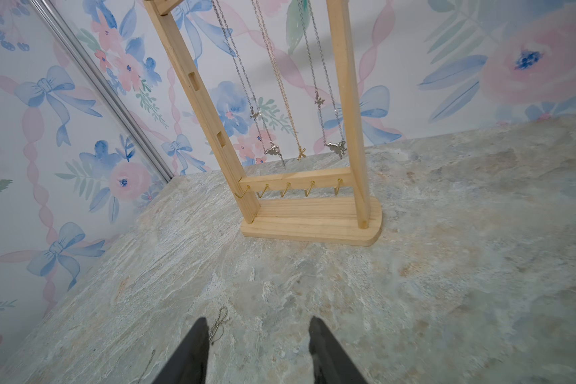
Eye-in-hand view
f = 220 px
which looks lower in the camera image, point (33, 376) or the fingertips point (33, 376)
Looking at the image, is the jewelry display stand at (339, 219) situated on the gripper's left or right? right
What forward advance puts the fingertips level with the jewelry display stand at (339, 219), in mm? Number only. 253
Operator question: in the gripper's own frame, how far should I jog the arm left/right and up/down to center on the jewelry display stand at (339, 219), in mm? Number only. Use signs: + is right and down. 124, 101
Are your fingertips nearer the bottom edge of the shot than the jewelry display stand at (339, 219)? yes
